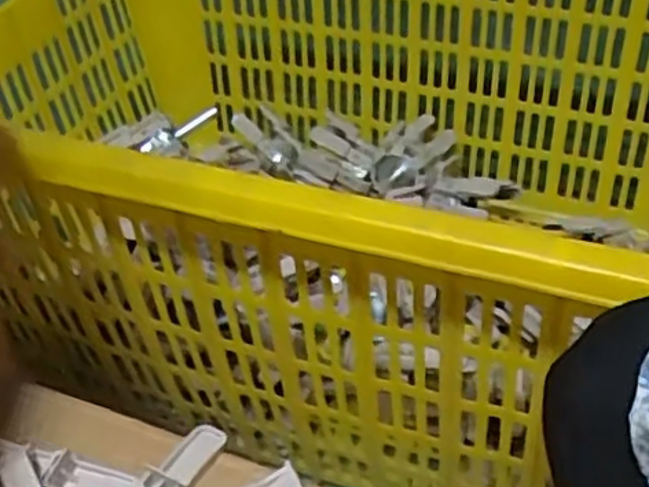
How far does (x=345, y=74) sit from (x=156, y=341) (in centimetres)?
53.7

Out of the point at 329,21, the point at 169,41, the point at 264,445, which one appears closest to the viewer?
the point at 264,445

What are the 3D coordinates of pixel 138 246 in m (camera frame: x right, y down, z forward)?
(-0.142, 0.002, 0.625)

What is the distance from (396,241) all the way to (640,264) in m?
0.133

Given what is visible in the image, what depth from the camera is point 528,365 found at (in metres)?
0.543

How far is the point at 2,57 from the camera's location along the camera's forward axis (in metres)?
0.900

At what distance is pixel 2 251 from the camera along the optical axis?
0.714 meters

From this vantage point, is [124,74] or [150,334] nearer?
[150,334]

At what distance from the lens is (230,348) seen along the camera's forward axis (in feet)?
2.177

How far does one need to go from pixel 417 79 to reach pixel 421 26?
9.9 cm

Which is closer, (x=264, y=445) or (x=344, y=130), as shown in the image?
(x=264, y=445)

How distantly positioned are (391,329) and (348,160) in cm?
52.1

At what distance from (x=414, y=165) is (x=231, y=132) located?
12.78 inches

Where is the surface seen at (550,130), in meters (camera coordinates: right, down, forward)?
(0.292, -0.146, 1.023)

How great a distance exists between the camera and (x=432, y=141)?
1.027m

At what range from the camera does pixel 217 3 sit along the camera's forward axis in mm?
1105

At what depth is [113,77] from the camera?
42.75 inches

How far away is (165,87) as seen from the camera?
1261mm

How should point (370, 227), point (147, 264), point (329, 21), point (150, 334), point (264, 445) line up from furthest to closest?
point (329, 21) → point (264, 445) → point (150, 334) → point (147, 264) → point (370, 227)

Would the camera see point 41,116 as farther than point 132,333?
Yes

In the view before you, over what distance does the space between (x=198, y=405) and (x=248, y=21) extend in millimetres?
560

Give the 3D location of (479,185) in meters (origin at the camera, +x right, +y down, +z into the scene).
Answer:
(0.190, -0.072, 0.979)

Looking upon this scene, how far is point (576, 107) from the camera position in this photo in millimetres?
981
